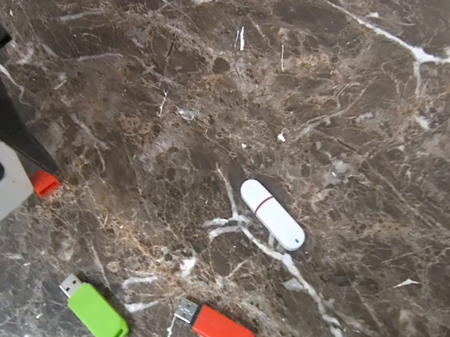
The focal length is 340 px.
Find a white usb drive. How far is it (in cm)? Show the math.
Position in the image: (277, 220)
Edge pixels: (244, 181), (300, 247)
Size in the image = sqrt((300 - 244)**2 + (247 - 181)**2) = 87 px
Real size ~ 6.0 cm
Distance = focal length * real size / size in the image = 340 * 6.0 / 87 = 23.4 cm
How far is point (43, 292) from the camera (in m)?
0.236
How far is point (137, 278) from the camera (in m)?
0.239
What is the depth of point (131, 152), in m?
0.273
